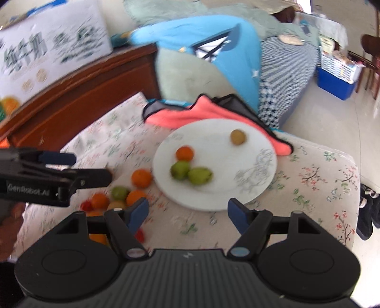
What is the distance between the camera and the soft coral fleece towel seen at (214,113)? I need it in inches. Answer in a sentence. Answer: The depth is 14.3 inches.
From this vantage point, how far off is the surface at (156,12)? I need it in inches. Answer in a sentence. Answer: I'd say 23.3 inches.
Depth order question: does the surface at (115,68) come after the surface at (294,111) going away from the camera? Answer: no
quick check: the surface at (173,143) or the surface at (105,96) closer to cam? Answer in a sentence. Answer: The surface at (173,143) sits closer.
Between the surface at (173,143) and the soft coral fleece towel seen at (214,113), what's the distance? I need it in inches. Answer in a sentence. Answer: It's about 4.4 inches.
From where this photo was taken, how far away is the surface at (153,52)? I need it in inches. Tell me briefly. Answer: Looks like 17.9 inches.
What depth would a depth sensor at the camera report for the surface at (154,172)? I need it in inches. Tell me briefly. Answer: Roughly 11.1 inches.
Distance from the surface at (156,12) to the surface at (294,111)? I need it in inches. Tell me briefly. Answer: ~39.9 inches
